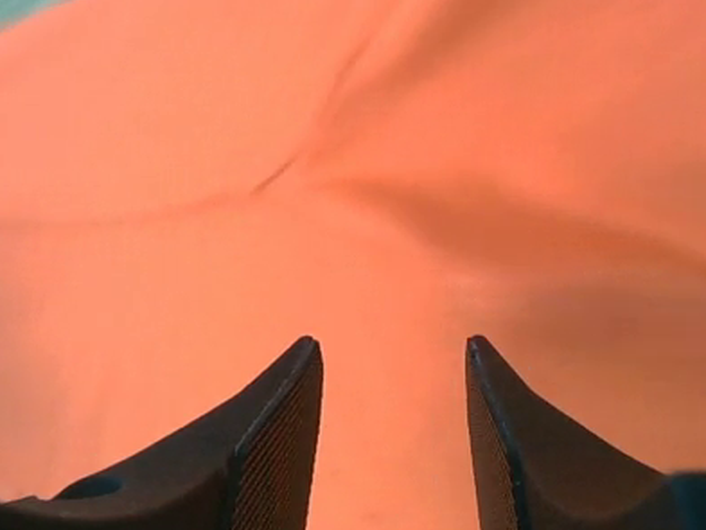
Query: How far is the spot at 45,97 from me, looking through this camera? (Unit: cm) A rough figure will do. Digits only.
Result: 36
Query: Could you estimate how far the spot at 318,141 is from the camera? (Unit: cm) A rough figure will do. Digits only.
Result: 26
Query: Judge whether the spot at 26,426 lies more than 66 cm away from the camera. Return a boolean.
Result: False
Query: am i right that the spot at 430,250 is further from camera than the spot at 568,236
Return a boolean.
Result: True
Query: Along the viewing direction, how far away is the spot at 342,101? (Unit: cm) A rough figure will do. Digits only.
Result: 25
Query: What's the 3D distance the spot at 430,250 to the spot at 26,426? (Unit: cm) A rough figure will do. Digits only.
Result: 30
